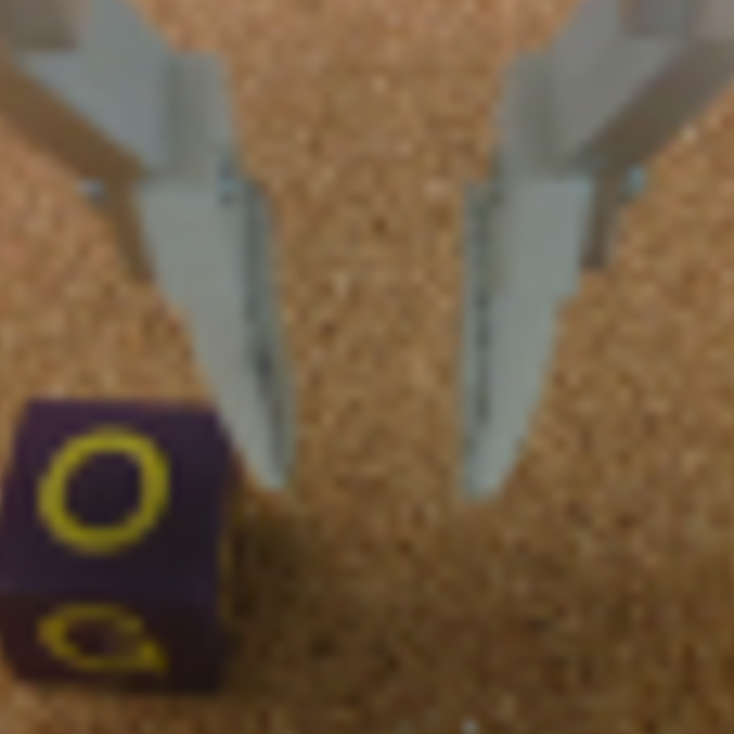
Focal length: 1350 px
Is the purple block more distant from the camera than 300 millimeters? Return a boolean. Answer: false
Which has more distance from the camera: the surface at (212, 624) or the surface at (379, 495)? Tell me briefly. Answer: The surface at (379, 495) is deeper.
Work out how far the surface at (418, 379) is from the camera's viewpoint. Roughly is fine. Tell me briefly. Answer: Depth: 271 millimeters.
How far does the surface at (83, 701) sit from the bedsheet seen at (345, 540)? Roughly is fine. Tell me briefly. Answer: I can't spot any bedsheet.
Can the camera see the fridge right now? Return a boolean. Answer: false
